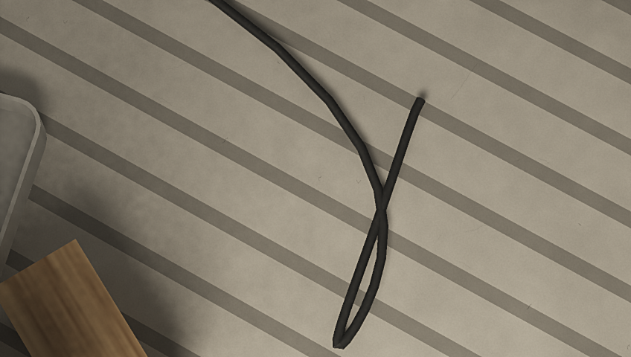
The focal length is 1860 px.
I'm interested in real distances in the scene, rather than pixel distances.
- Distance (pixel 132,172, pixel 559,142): 9.1 inches.
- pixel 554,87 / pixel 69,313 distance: 11.6 inches.
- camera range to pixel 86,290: 36.1 inches.
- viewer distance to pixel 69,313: 36.0 inches.
